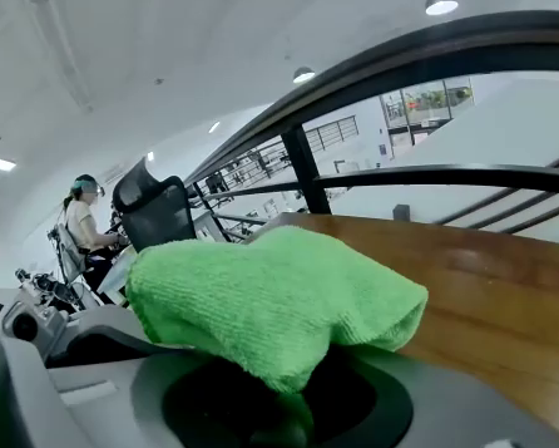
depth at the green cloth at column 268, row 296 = 2.7 in
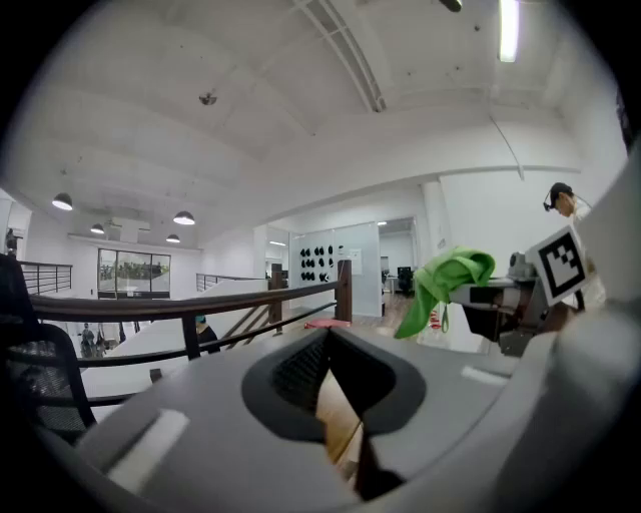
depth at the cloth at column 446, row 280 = 6.2 in
